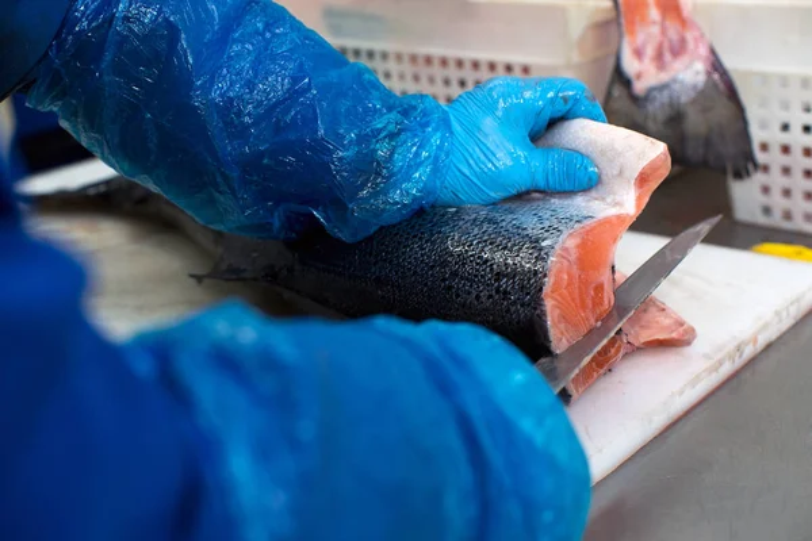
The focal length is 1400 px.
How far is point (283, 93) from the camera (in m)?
1.051
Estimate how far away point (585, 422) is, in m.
0.995
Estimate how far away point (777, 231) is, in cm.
131.5
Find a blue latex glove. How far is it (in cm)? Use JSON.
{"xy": [510, 138], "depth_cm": 108.0}
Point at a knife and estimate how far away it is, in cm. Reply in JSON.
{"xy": [624, 304], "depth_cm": 101.5}
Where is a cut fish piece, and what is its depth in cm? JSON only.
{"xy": [635, 338], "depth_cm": 104.6}
